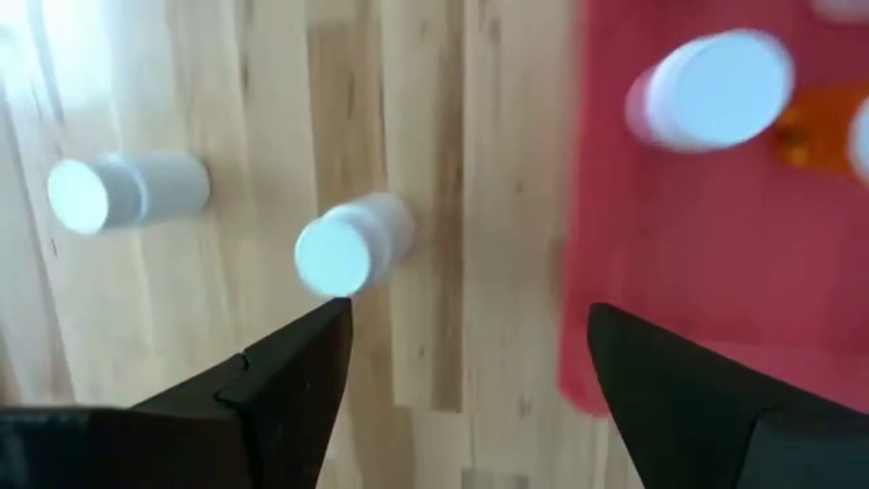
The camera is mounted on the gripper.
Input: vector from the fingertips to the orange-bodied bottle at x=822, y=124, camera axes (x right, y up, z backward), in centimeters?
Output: [13.7, 6.6, -5.6]
